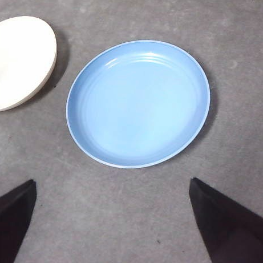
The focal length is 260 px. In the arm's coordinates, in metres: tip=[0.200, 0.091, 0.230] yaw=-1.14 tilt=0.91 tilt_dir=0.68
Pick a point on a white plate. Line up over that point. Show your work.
White plate: pixel (6, 63)
Spot straight below the gripper: (166, 234)
Gap right in the image ≈ -0.262 m
Gap up in the image ≈ 0.297 m
Image right, in the arm's axes = (cos(yaw), sin(yaw)) = (cos(-1.14), sin(-1.14)) = (0.418, -0.909)
Image up, in the arm's axes = (-sin(yaw), cos(yaw)) = (0.909, 0.418)
Move = gap right × image right + gap up × image up = -0.262 × (0.418, -0.909) + 0.297 × (0.909, 0.418) = (0.160, 0.362) m
Target = tip + move = (0.200, 0.091) + (0.160, 0.362) = (0.360, 0.453) m
Distance to move = √(0.160² + 0.362²) = 0.396 m
Already lined up (within 0.02 m)? 0.396 ≥ 0.02, so no
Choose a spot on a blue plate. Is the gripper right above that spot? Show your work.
Blue plate: pixel (138, 103)
Spot straight below the gripper: (166, 234)
Gap right in the image ≈ -0.022 m
Gap up in the image ≈ 0.175 m
Image right, in the arm's axes = (cos(yaw), sin(yaw)) = (cos(-1.14), sin(-1.14)) = (0.418, -0.909)
Image up, in the arm's axes = (-sin(yaw), cos(yaw)) = (0.909, 0.418)
Move = gap right × image right + gap up × image up = -0.022 × (0.418, -0.909) + 0.175 × (0.909, 0.418) = (0.150, 0.093) m
Target = tip + move = (0.200, 0.091) + (0.150, 0.093) = (0.350, 0.184) m
Distance to move = √(0.150² + 0.093²) = 0.176 m
Lined up (within 0.02 m)? 0.176 ≥ 0.02, so no
